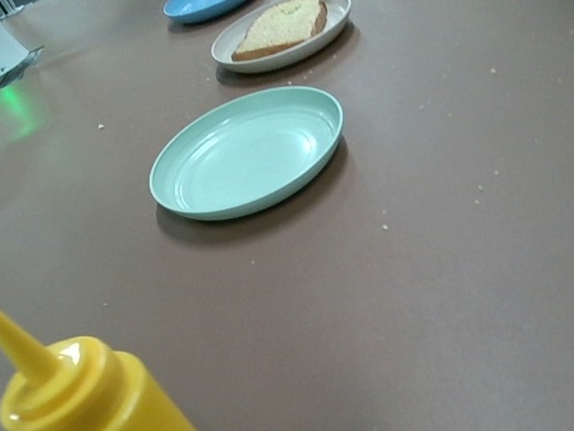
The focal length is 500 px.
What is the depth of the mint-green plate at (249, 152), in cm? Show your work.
True size ~ 19.4 cm
Opposite edges: (157, 200), (340, 109)
Apparent size = sqrt((340 - 157)**2 + (200 - 109)**2) = 204 px
Distance = focal length * true size / apparent size = 500 * 19.4 / 204 = 47.5 cm
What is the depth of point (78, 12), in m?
1.264
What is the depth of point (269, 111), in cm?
53.9
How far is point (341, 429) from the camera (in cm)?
27.8
